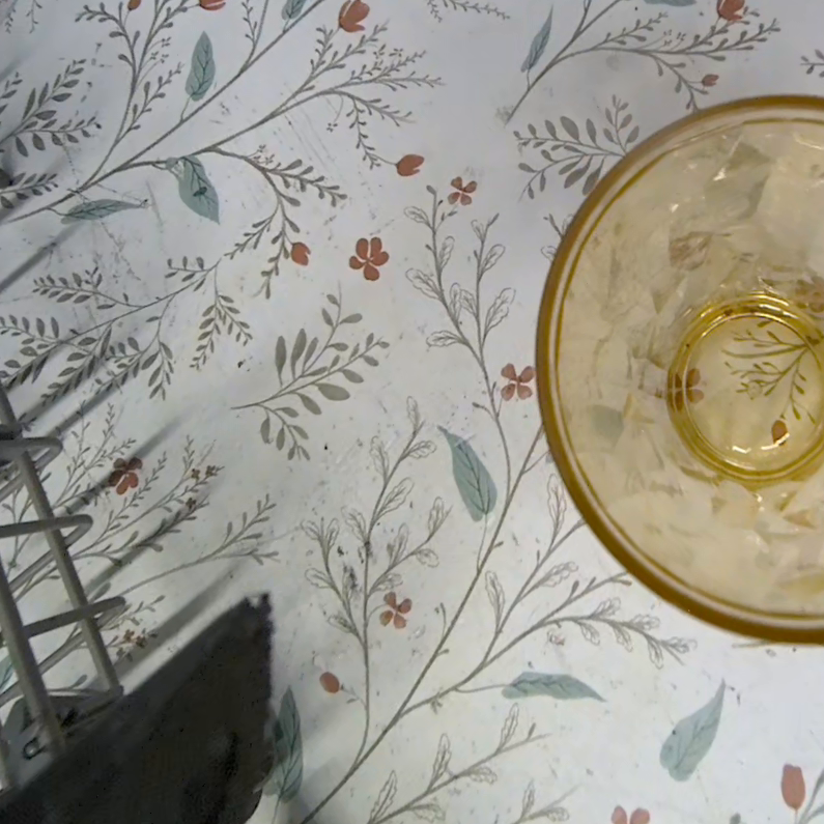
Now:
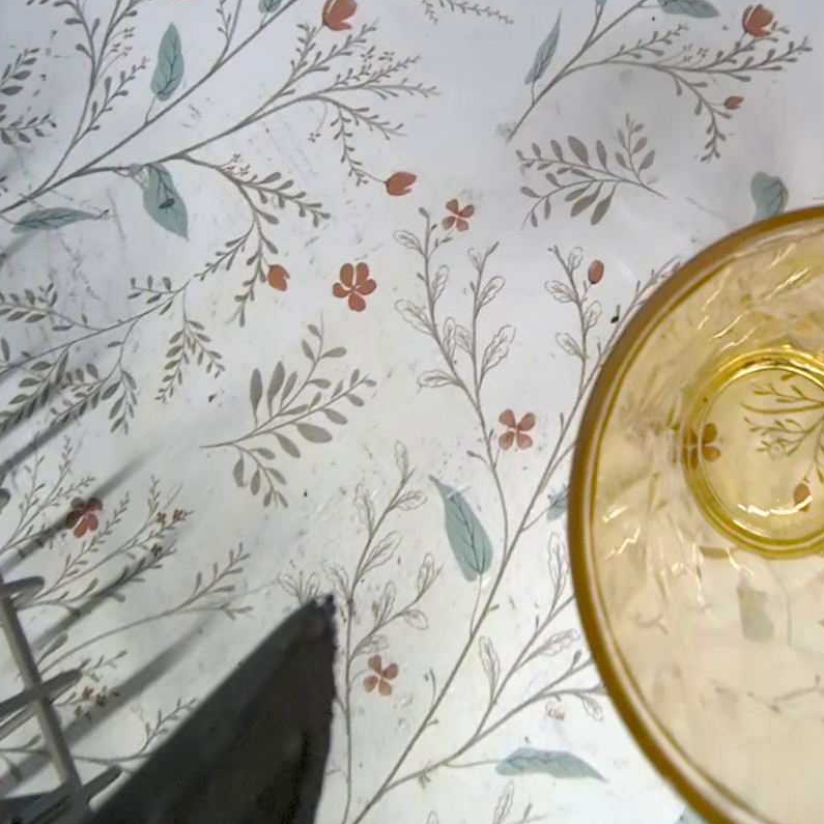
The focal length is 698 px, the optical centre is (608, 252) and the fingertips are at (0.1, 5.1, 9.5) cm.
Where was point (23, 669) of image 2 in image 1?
[77, 605]
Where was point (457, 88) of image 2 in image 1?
[460, 78]
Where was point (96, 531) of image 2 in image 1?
[137, 488]
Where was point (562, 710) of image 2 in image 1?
[562, 636]
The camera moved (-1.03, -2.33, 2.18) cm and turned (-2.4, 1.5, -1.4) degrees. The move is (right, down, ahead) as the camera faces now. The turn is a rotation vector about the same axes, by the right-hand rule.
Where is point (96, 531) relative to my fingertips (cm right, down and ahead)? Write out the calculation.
In image 1: (137, 488)
Lens distortion: small
Without the rotation = (137, 488) rotated by (2.4, -1.5, 1.4) degrees = (111, 448)
Shift in y = 448 − 531 = -83 px
Pixels from centre = 448 − 252 = 196 px
Depth = (focal length × move down − pixels from centre × move ahead) / shift = (698 × (-2.33) − 196 × 2.18) / (-83) = (-1626.34 − 427.28) / (-83) = -2053.62 / (-83) = 24.7 cm
Right of the camera ≈ -18.1 cm
Down from the camera ≈ 9.3 cm
From the fingertips = (right, down, depth) − fingertips = (-18.1, 9.3, 24.7) − (0.1, 5.1, 9.5) = (-18.2, 4.2, 15.2) cm
Would closing now pinch that exact spot? no
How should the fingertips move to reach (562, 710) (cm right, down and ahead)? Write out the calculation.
In image 1: (562, 636)
Lens distortion: small
Without the rotation = (562, 636) rotated by (2.4, -1.5, 1.4) degrees = (536, 598)
Shift in y = 598 − 710 = -112 px
Pixels from centre = 598 − 252 = 346 px
Depth = (focal length × move down − pixels from centre × move ahead) / shift = (698 × (-2.33) − 346 × 2.18) / (-112) = (-1626.34 − 754.28) / (-112) = -2380.62 / (-112) = 21.3 cm
Right of the camera ≈ -1.4 cm
Down from the camera ≈ 13.1 cm
From the fingertips = (right, down, depth) − fingertips = (-1.4, 13.1, 21.3) − (0.1, 5.1, 9.5) = (-1.5, 8.0, 11.8) cm
Would closing now pinch that exact spot? no
